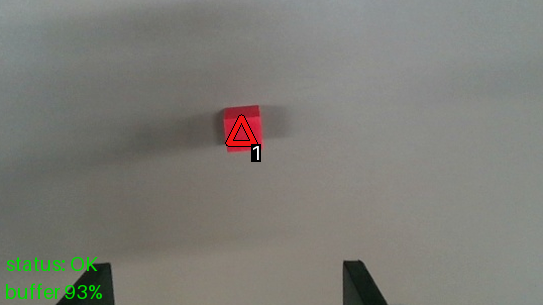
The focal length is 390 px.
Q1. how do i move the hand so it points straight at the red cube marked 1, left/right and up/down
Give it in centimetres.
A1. Shift it 0.1 centimeters right and 3.2 centimeters up.

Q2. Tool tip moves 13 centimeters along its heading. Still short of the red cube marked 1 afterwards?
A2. yep

